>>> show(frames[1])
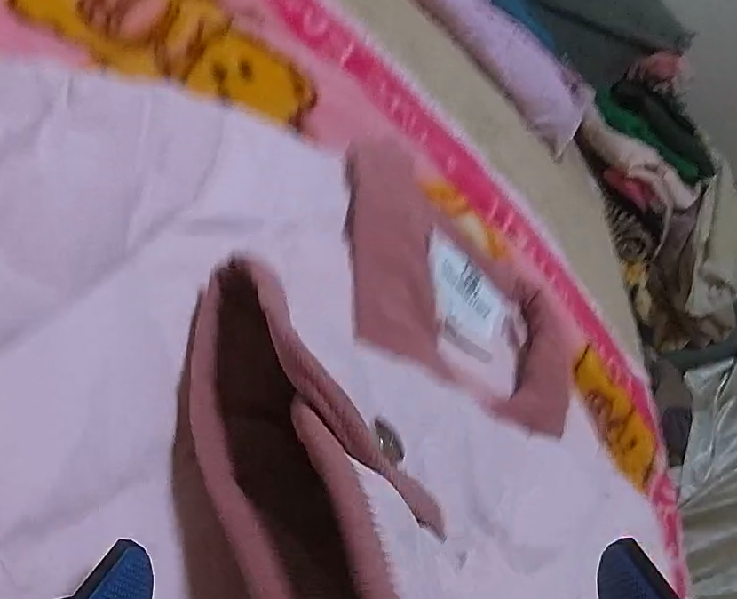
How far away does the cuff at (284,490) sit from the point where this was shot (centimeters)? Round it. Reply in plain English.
In camera coordinates, the cuff at (284,490) has a depth of 14 cm.

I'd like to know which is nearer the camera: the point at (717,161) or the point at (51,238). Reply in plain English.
Comparing the point at (717,161) with the point at (51,238), the nearer to the camera is the point at (51,238).

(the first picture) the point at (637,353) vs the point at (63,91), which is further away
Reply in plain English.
When the point at (637,353) and the point at (63,91) are compared by camera distance, the farther is the point at (637,353).

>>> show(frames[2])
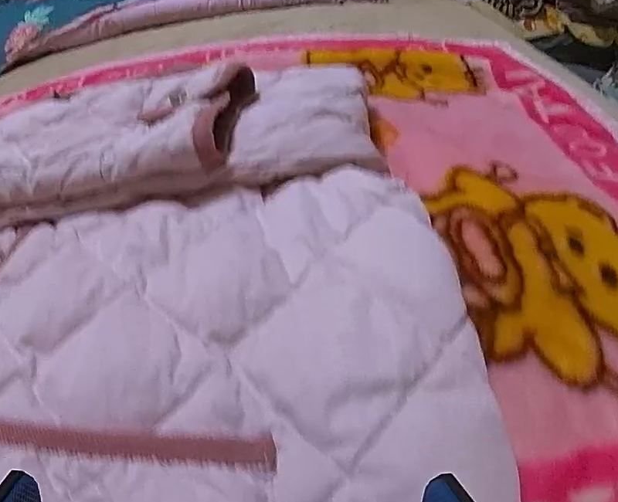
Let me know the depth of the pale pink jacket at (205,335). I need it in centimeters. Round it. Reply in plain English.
The pale pink jacket at (205,335) has a depth from the camera of 20 cm.

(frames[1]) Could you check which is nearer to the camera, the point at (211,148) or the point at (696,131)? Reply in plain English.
From the camera's viewpoint, the closer of the point at (211,148) and the point at (696,131) is the point at (211,148).

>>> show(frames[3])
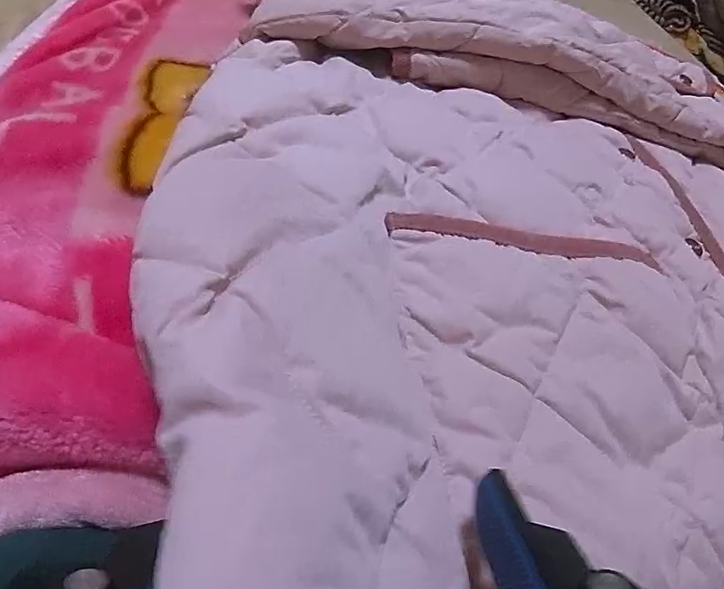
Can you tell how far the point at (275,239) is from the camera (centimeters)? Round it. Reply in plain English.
The point at (275,239) has a depth from the camera of 16 cm.

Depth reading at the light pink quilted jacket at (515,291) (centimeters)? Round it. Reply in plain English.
The distance between the lens and the light pink quilted jacket at (515,291) is 19 cm.

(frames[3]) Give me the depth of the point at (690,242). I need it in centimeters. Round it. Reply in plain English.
The range from the camera to the point at (690,242) is 27 cm.

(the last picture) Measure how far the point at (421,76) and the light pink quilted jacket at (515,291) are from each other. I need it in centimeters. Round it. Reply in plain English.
The distance from the point at (421,76) to the light pink quilted jacket at (515,291) is 19 cm.

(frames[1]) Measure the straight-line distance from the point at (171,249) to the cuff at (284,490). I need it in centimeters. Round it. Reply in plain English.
Taking depth into account, the point at (171,249) and the cuff at (284,490) are 10 cm apart.

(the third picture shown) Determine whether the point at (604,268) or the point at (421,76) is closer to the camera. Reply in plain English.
Between the point at (421,76) and the point at (604,268), the nearer to the camera turns out to be the point at (604,268).

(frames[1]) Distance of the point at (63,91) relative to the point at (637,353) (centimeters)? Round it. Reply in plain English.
The point at (637,353) and the point at (63,91) are 103 cm apart.

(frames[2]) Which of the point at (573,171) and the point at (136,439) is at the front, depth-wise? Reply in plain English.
Checking the point at (573,171) against the point at (136,439), the one with less depth is the point at (136,439).

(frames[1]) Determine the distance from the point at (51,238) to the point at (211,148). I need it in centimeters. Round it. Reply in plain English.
Measured in 3D, the distance from the point at (51,238) to the point at (211,148) is 10 cm.

